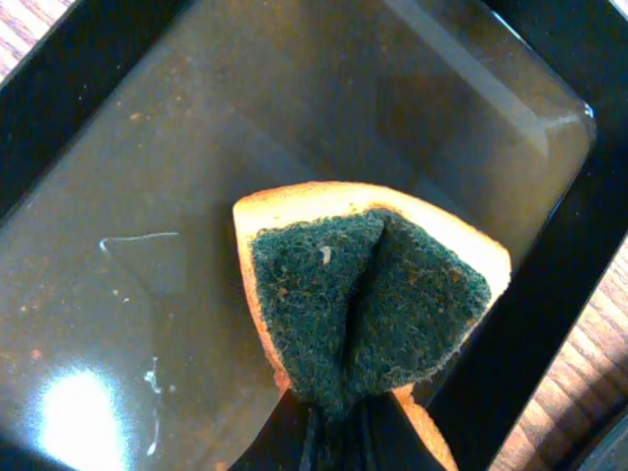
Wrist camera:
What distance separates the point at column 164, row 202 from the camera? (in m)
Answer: Roughly 0.157 meters from the viewpoint.
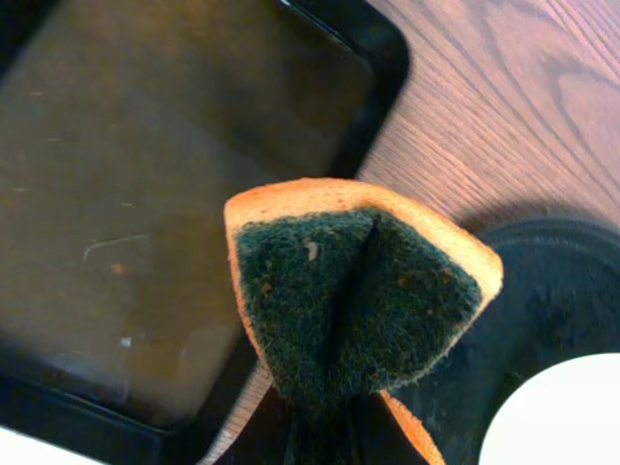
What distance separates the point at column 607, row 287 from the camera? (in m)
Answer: Roughly 0.335 meters from the viewpoint.
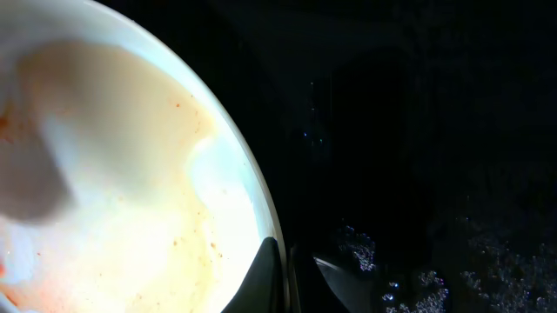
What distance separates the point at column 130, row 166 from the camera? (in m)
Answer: Roughly 0.112 meters from the viewpoint.
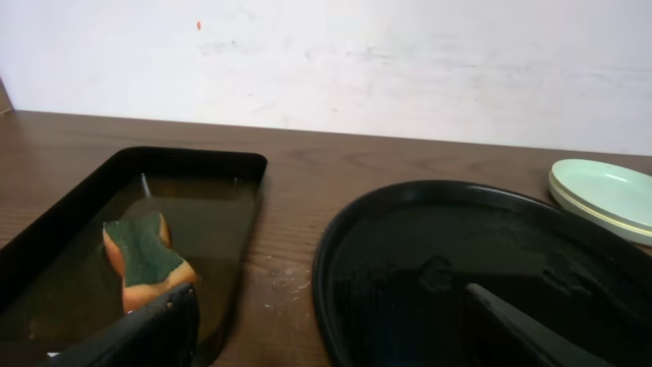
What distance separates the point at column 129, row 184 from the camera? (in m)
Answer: Roughly 0.415 meters from the viewpoint.
